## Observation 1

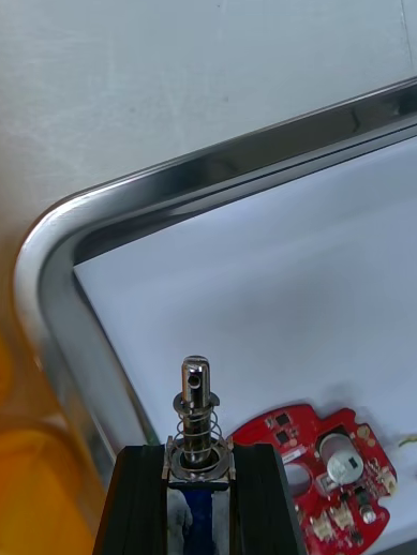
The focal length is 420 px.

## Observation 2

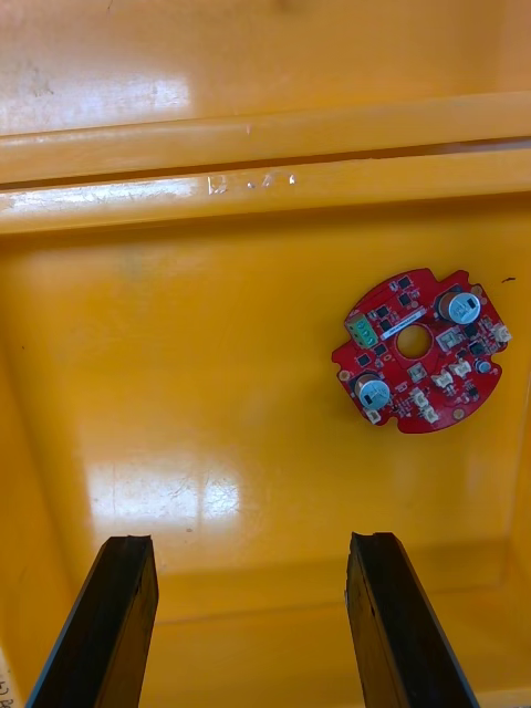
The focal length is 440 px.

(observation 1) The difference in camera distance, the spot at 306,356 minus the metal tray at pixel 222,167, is 57 millimeters.
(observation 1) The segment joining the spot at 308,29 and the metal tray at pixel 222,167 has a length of 68 millimeters.
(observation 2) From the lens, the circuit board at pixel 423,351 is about 244 millimeters away.
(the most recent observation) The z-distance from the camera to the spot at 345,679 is 272 millimeters.
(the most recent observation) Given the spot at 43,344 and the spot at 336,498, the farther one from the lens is the spot at 336,498.
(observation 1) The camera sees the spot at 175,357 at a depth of 190 millimeters.
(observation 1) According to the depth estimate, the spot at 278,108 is 163 millimeters from the camera.
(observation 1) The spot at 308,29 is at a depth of 155 millimeters.
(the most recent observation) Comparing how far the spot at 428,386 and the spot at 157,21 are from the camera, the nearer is the spot at 157,21.
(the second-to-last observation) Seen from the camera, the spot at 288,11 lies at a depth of 153 millimeters.
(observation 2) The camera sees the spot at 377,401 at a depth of 230 millimeters.
